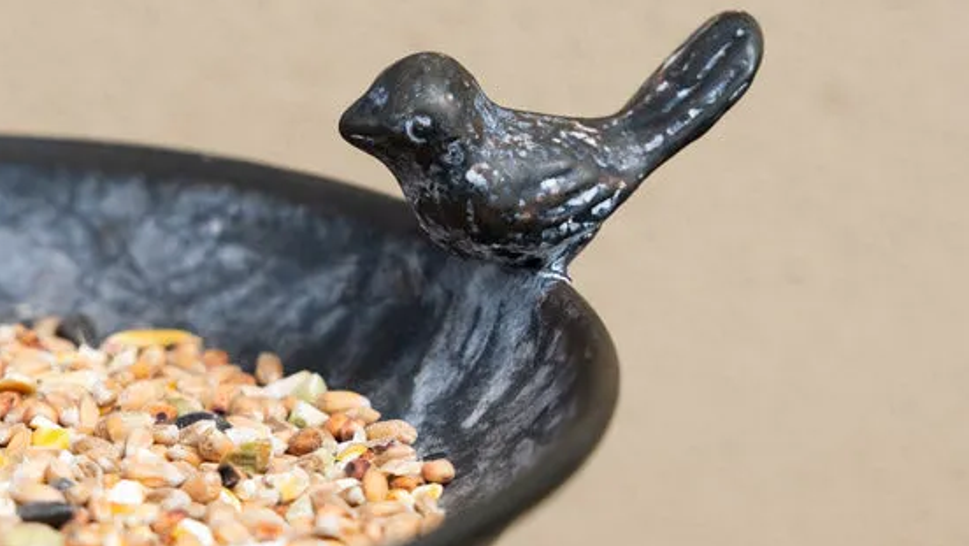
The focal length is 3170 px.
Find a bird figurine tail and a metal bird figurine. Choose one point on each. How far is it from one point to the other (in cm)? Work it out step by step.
Bird figurine tail: at (692, 88), depth ~ 51.9 cm
Metal bird figurine: at (541, 155), depth ~ 50.0 cm
Gap across the image ~ 2.8 cm
Depth gap = 51.9 - 50.0 = 1.9 cm
Straight-line distance = sqrt(gap across the image**2 + depth gap**2) = sqrt(2.8**2 + 1.9**2) = 3.4 cm
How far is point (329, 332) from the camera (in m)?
0.510
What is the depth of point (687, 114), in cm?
51.8
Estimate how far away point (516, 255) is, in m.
0.493
